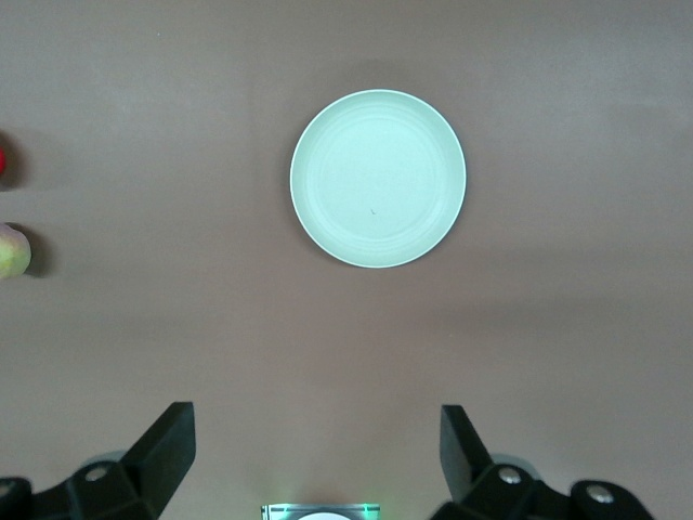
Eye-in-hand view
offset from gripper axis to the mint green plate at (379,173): right 5.5 cm, up 12.9 cm
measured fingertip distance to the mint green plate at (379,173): 43.2 cm
